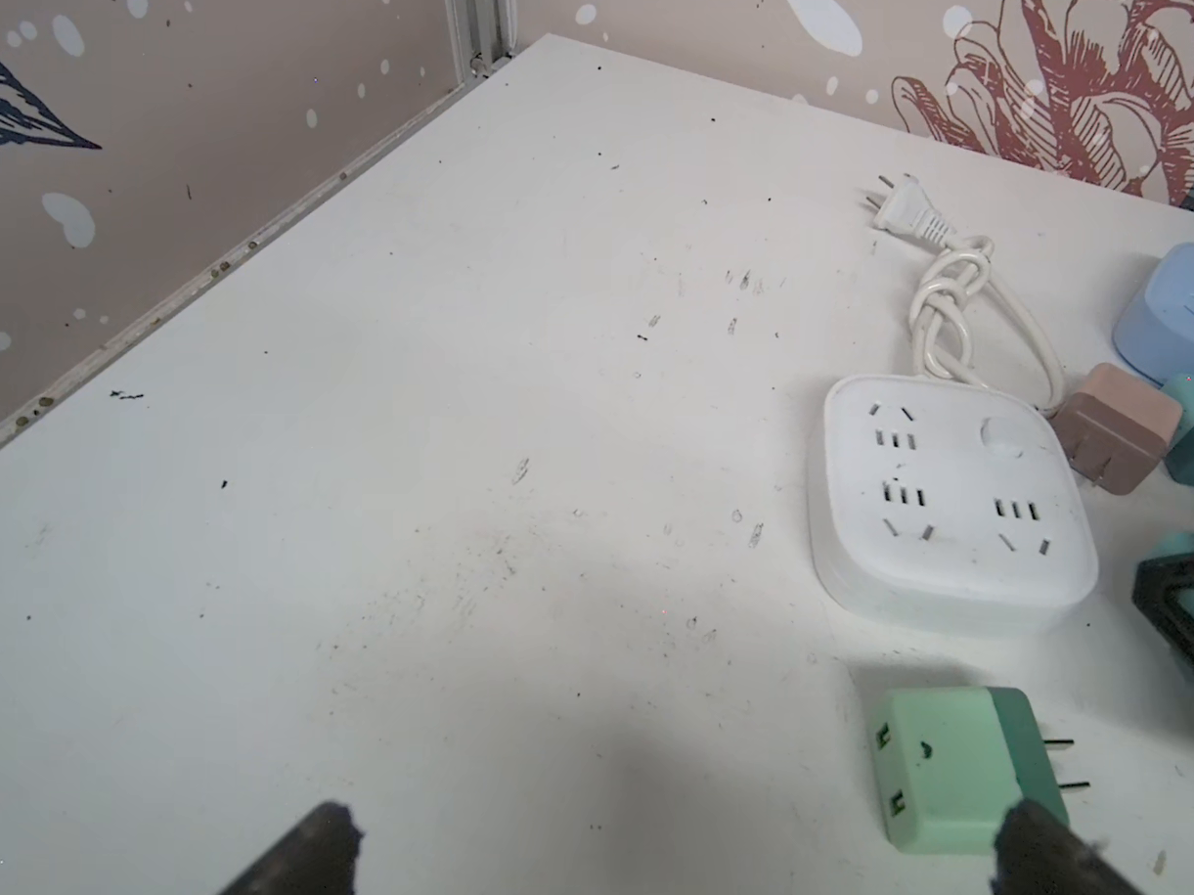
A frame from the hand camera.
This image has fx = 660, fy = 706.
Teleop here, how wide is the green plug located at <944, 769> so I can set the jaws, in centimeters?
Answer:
5.0 cm
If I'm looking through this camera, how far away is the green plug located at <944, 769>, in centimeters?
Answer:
19.0 cm
